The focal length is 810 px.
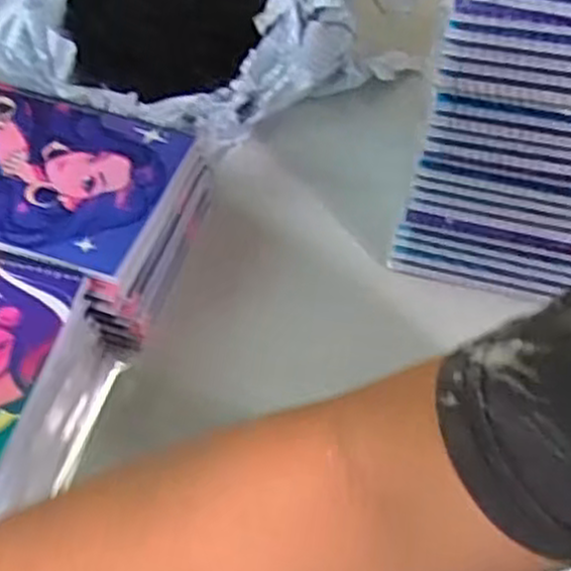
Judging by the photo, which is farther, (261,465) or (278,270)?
(278,270)

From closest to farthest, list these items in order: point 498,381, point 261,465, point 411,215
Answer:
point 498,381 < point 261,465 < point 411,215

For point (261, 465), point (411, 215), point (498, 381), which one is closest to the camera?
point (498, 381)

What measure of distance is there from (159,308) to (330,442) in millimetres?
314

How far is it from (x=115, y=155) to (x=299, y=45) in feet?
0.604

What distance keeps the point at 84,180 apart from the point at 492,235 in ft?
0.950

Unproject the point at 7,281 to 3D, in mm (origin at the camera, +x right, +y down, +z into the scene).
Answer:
(-177, -2, 502)

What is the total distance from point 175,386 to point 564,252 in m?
0.284

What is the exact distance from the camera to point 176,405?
0.547 metres

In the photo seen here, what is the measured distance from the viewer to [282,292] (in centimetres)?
60.8

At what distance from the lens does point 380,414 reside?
278 millimetres

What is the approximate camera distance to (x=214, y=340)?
0.572 meters

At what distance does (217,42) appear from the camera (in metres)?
0.664

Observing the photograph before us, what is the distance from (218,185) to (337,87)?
5.94 inches

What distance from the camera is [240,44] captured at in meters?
0.667

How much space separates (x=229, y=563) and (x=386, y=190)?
44.9cm

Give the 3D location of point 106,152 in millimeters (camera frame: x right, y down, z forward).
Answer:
(-131, -96, 576)

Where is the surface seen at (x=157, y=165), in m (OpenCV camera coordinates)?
(-0.092, -0.086, 0.572)

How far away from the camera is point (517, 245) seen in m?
0.580

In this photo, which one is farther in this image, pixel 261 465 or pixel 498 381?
pixel 261 465

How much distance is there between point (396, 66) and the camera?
734 millimetres

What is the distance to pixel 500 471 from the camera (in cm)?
24.4

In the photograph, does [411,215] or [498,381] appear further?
[411,215]
